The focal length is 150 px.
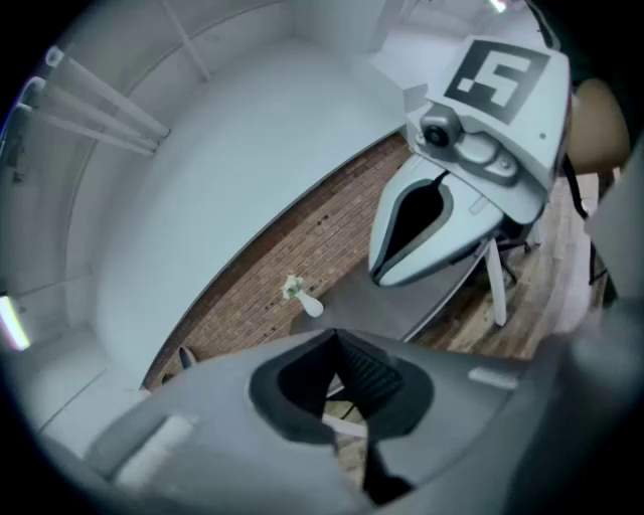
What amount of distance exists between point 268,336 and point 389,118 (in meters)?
2.160

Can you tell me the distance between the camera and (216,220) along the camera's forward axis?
3.038ft

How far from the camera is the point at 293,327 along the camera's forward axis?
1.041 m

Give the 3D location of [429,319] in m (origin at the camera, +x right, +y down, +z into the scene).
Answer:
(0.328, 0.213, 0.420)

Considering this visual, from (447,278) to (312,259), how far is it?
0.896 meters

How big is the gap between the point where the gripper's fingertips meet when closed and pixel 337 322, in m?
0.699

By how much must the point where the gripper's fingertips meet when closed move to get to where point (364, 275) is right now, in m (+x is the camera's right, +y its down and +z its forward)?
(0.228, 0.083, 0.850)

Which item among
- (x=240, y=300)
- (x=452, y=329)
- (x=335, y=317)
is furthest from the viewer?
(x=240, y=300)

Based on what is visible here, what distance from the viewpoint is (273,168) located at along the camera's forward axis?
92.7 cm

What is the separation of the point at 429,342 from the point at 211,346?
77.91 inches

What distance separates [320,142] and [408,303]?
1.122 metres

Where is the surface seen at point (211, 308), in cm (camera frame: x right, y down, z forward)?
(-103.8, 48.6, 112.4)

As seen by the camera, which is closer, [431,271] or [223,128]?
[431,271]

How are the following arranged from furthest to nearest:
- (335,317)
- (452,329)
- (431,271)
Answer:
(452,329) → (335,317) → (431,271)

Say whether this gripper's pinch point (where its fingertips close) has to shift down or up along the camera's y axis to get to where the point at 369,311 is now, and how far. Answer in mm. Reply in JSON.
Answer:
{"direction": "down", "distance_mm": 204}

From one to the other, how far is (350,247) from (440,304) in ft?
2.692

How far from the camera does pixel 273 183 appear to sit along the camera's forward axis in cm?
94.3

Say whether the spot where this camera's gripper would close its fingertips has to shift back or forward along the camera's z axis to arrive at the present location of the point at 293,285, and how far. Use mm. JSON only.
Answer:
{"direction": "forward", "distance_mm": 764}

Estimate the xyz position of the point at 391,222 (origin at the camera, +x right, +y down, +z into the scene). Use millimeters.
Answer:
(57, -28, 128)

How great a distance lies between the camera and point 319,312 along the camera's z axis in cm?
92.5

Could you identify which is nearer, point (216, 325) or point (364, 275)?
point (364, 275)

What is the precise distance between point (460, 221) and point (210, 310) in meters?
1.636

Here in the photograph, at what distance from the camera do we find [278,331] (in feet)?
3.992

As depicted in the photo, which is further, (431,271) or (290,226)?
(290,226)

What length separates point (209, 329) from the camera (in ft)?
3.765

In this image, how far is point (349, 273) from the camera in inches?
45.86

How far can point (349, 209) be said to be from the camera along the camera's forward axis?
1.151m
